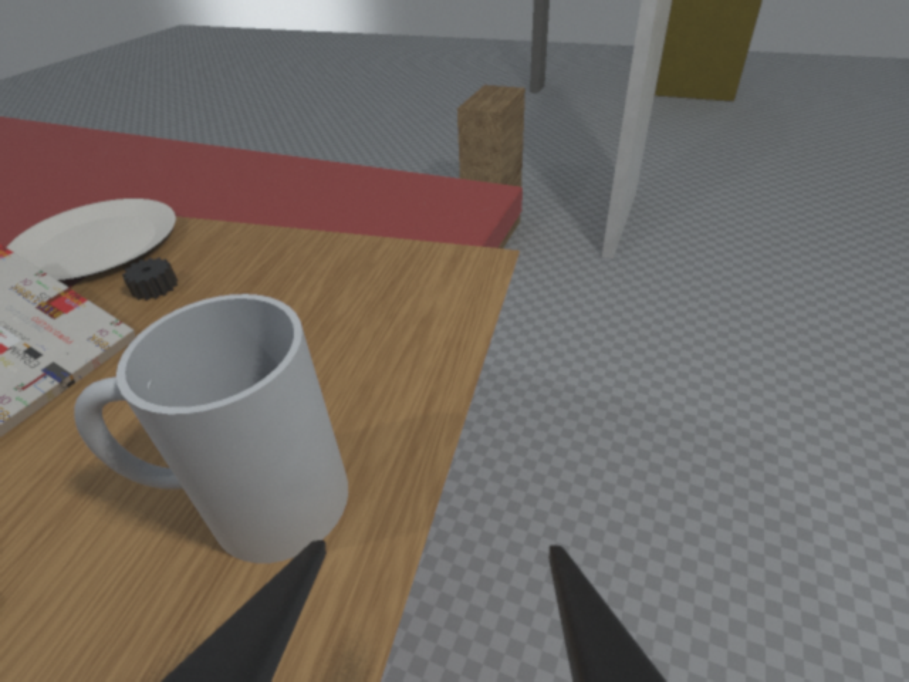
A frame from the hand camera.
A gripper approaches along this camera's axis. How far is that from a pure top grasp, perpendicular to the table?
Roughly 49 degrees.
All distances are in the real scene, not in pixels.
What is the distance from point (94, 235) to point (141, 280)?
Roughly 13.8 cm.
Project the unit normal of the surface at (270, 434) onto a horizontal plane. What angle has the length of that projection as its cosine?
Roughly 0 degrees.
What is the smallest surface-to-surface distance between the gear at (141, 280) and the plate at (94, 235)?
Roughly 2.1 cm.
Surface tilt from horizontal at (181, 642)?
Roughly 0 degrees.
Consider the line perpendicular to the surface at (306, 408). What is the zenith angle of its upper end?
Roughly 90 degrees.
